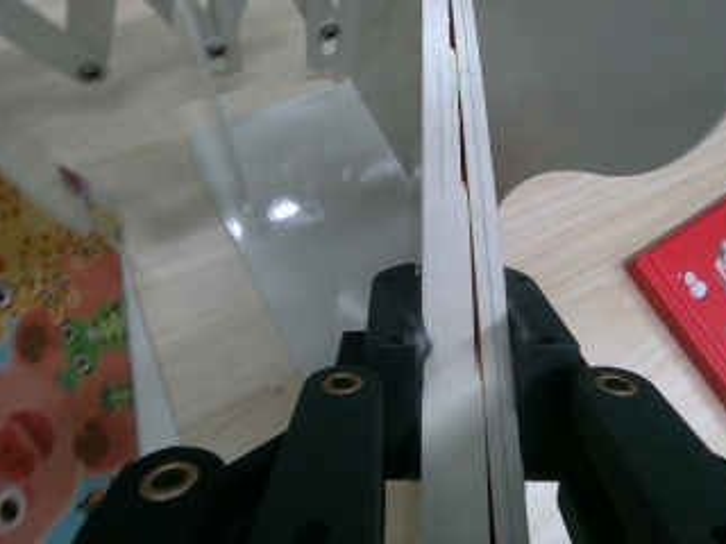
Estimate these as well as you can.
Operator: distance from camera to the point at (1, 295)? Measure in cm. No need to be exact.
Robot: 15 centimeters
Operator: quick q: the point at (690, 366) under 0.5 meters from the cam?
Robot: yes
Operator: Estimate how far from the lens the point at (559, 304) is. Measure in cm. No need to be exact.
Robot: 23 centimeters
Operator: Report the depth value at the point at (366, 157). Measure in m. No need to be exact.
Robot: 0.24 meters
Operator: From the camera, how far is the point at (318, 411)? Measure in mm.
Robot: 67 millimeters
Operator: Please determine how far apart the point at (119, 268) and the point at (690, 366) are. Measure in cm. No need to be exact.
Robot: 26 centimeters
